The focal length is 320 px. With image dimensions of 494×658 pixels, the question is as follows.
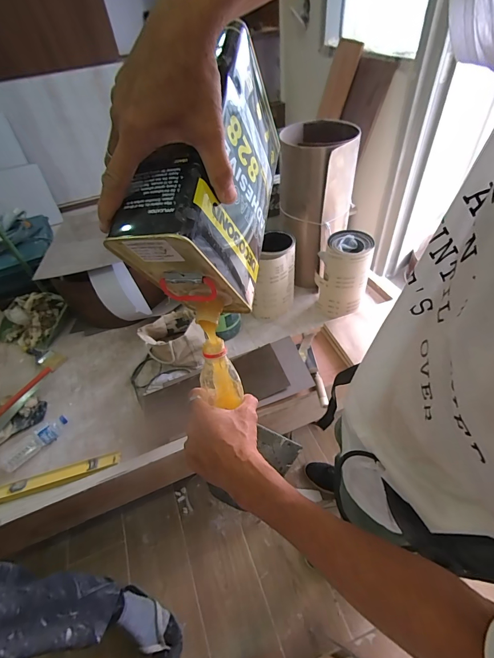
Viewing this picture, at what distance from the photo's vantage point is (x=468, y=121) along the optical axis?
69.67 inches

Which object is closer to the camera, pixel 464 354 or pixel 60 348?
pixel 464 354

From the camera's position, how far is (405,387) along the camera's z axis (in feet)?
1.079

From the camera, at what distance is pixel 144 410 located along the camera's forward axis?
1117 mm

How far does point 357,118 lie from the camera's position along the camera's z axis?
166.0 centimetres

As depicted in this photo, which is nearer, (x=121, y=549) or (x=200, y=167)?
(x=200, y=167)

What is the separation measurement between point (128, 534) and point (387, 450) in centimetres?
118.6

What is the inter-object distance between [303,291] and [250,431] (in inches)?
45.46

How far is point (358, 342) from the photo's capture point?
1.123 metres

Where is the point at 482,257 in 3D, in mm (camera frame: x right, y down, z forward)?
(162, -49, 222)

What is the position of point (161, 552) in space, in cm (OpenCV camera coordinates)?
(-30.3, 78.9, 114.3)

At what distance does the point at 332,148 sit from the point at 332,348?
0.672 m

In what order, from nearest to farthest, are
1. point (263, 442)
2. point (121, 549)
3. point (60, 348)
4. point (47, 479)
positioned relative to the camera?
point (263, 442), point (47, 479), point (121, 549), point (60, 348)

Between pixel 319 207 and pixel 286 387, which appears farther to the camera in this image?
pixel 319 207

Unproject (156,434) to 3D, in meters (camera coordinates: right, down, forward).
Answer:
(-0.298, 0.349, 1.066)

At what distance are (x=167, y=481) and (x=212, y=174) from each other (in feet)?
3.499

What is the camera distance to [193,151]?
26.9 centimetres

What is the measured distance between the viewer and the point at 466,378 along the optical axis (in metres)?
0.205

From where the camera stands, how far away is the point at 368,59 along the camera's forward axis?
1576 millimetres

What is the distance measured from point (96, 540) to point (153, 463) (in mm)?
536

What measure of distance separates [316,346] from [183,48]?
1.022m

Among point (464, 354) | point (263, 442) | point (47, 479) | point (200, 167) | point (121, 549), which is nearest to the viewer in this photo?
point (464, 354)

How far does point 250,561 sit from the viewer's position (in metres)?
1.118
